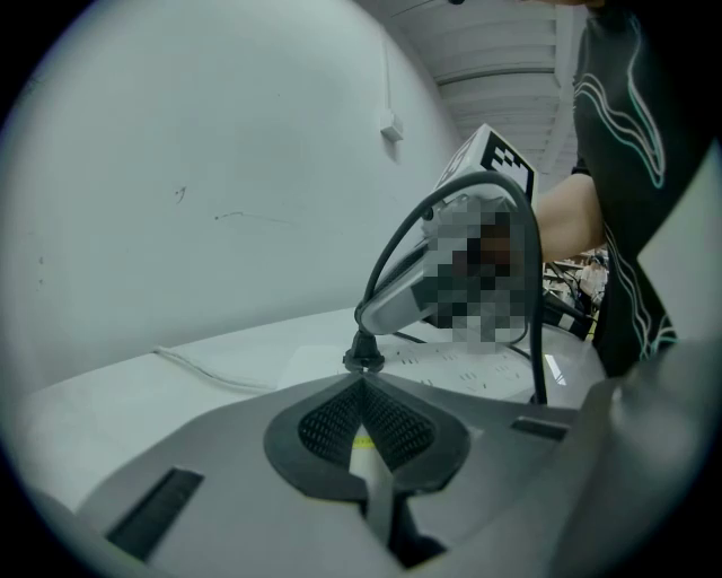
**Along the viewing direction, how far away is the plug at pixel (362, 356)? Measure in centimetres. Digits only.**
13.9

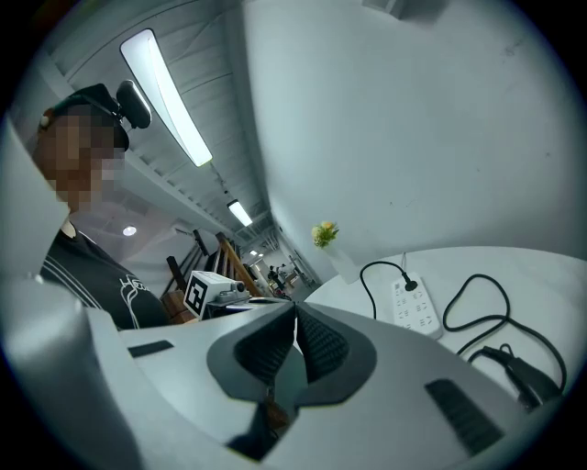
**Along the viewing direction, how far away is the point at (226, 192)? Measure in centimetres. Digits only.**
227.1

